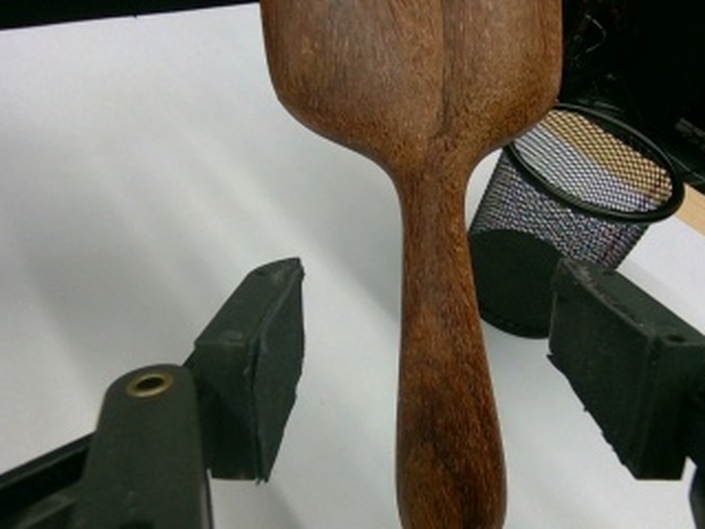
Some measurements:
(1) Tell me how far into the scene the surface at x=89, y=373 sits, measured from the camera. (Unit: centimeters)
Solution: 22.5 centimeters.
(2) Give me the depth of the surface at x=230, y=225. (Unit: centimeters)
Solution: 29.4 centimeters.
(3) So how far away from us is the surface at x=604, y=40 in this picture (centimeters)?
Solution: 164.5 centimeters.
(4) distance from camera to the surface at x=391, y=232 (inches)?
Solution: 12.1 inches.
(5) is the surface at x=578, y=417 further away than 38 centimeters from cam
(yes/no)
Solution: No.
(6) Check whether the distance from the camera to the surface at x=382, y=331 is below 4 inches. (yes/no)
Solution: No.
